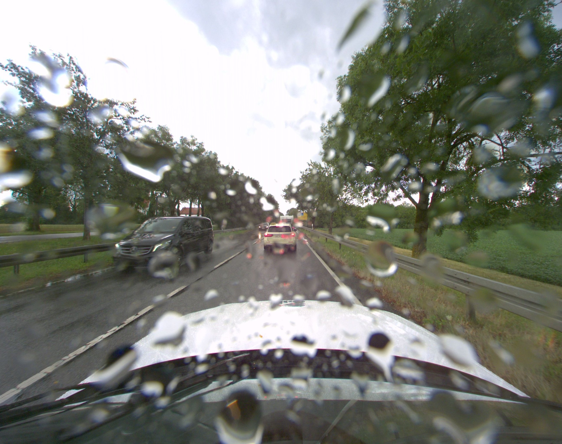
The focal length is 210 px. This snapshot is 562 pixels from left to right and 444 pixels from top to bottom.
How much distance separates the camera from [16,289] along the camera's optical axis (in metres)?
5.22

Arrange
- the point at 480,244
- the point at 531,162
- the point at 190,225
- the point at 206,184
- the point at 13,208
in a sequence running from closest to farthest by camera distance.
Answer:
1. the point at 531,162
2. the point at 190,225
3. the point at 480,244
4. the point at 206,184
5. the point at 13,208

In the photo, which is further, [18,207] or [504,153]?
[18,207]

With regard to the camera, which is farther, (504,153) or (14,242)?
(14,242)

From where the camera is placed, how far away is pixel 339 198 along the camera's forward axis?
26847 millimetres

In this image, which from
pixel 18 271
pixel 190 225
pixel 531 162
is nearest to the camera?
pixel 531 162

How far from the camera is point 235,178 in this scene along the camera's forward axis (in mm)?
35912

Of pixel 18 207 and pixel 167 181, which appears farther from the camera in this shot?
pixel 18 207

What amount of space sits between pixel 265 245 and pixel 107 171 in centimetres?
1370

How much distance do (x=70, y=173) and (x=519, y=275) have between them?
26.2m

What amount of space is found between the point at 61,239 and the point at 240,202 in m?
23.3

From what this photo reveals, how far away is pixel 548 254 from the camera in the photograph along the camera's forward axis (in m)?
15.8

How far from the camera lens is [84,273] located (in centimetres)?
686

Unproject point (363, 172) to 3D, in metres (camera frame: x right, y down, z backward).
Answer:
(4.88, -2.98, -13.03)

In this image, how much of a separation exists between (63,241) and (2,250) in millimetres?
4953

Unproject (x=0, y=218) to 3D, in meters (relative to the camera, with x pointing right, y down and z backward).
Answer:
(-67.18, -0.45, -49.61)

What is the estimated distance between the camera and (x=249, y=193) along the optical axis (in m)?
36.5

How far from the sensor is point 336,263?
25.4 feet

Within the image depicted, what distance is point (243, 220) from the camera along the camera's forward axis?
4320 centimetres

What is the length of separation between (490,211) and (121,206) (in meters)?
43.7

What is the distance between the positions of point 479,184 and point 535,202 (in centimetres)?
116

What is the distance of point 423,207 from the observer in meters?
9.56

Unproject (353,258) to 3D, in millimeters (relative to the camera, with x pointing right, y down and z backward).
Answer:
(2533, 1367, -7807)
